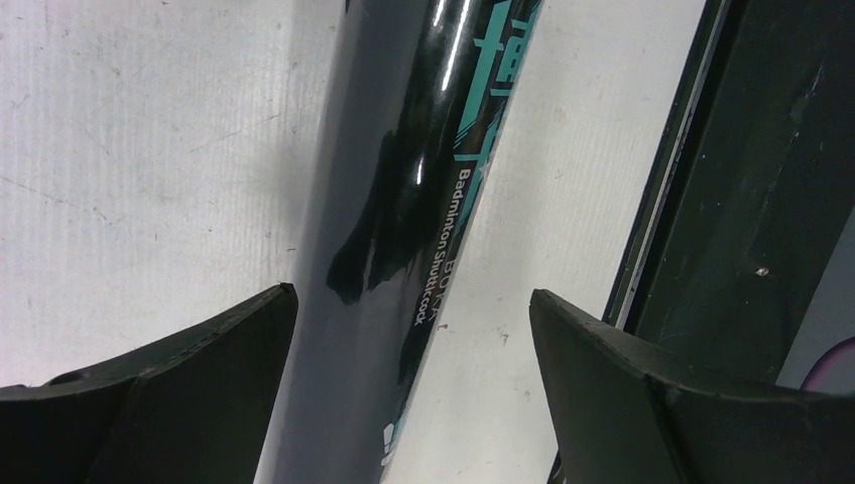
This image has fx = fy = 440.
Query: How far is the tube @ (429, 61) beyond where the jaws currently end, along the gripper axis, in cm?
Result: About 3.2 cm.
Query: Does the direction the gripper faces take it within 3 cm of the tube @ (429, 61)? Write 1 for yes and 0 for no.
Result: 0
